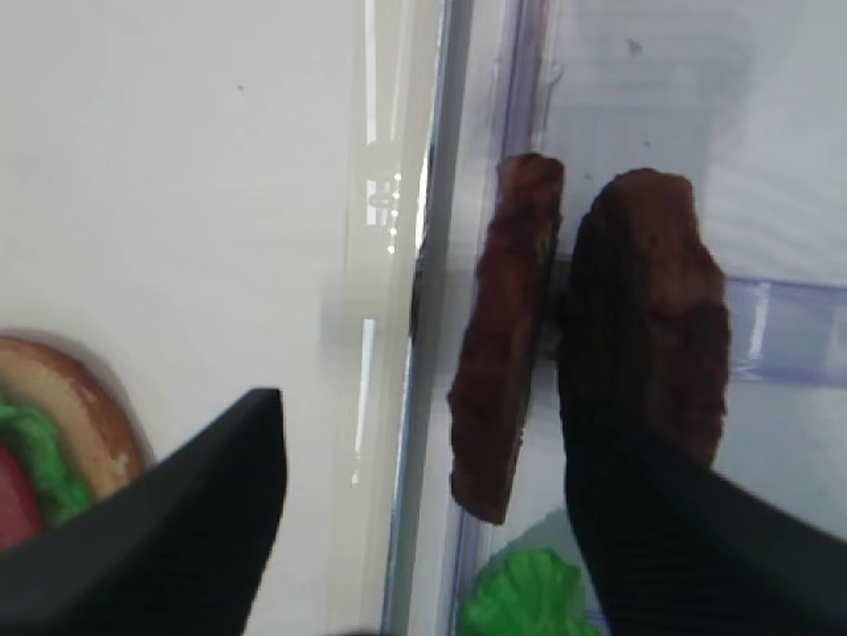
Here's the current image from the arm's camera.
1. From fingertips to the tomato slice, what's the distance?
153 millimetres
